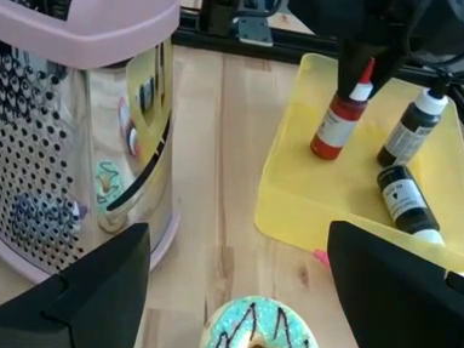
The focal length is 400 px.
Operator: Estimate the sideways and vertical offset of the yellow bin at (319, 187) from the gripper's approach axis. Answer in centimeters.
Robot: right 10.4cm; down 10.3cm
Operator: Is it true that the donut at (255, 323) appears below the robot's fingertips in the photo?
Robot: yes
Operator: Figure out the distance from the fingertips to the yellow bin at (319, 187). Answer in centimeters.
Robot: ~32.6cm
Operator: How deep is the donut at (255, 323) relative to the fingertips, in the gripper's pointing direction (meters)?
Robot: ~0.121m
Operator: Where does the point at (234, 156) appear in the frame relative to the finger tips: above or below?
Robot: above
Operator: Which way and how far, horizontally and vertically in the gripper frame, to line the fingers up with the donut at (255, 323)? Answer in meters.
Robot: right 0.020m; down 0.133m
